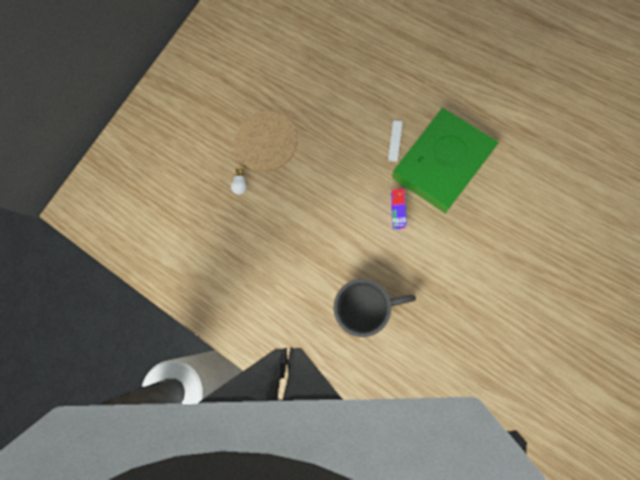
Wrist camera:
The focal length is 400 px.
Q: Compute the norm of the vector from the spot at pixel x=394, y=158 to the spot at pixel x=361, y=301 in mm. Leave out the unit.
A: 218
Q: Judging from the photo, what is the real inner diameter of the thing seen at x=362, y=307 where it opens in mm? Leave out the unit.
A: 65
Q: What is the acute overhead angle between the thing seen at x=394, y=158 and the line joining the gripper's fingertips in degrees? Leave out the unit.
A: 80
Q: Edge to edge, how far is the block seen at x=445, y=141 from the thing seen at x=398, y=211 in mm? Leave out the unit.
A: 9
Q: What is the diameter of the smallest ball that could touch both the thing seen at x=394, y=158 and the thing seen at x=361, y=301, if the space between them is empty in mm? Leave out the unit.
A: 188
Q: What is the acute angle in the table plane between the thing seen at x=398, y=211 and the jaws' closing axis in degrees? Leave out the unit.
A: 89
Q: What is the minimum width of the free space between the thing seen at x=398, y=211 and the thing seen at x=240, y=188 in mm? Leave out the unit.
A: 219
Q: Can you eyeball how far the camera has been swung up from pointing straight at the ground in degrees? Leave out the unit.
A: 13
